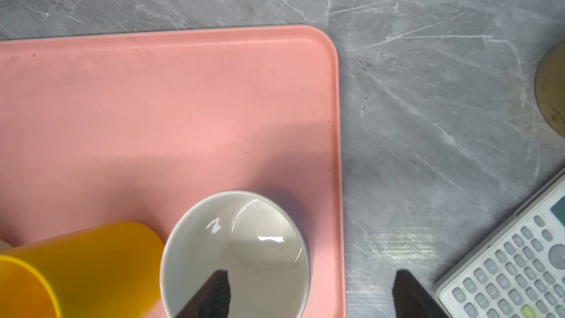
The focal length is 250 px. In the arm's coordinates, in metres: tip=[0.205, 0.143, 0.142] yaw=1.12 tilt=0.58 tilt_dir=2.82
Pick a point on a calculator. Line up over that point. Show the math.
Calculator: pixel (533, 274)
Spot straight below the gripper: (325, 218)
Error right in the image ≈ 0.168 m
Error up in the image ≈ -0.039 m
Image right, in the arm's axes = (cos(yaw), sin(yaw)) = (cos(1.12), sin(1.12)) = (0.436, 0.900)
Image up, in the arm's axes = (-sin(yaw), cos(yaw)) = (-0.900, 0.436)
Move = error right × image right + error up × image up = 0.168 × (0.436, 0.900) + (-0.039) × (-0.900, 0.436) = (0.108, 0.134) m
Goal = tip + move = (0.205, 0.143) + (0.108, 0.134) = (0.313, 0.277) m
Distance to move = √(0.108² + 0.134²) = 0.172 m
Lined up before the move (within 0.02 m)? 0.172 ≥ 0.02, so no
